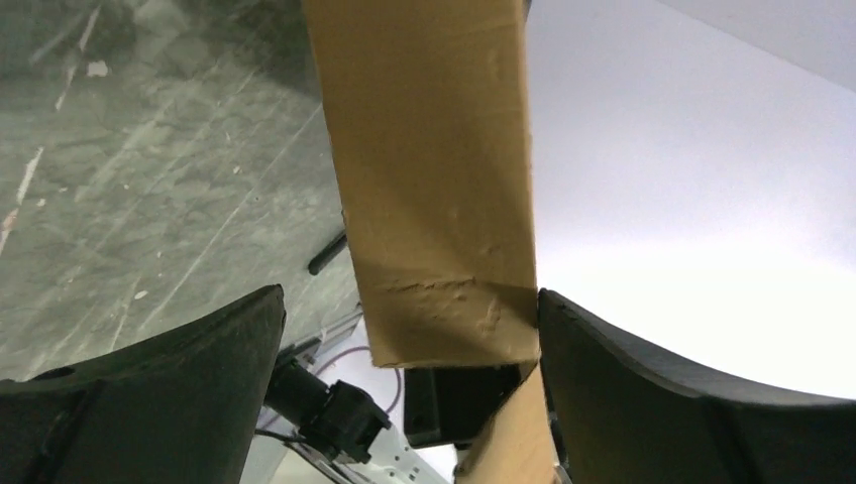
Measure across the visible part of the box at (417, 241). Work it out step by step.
True size ≈ 5.6 cm
Edge pixels: (349, 246), (532, 234)
Apparent size = sqrt((532 - 349)^2 + (246 - 234)^2) = 183 px
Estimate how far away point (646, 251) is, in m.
0.72
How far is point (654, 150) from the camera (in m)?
0.71
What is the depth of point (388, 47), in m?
0.12
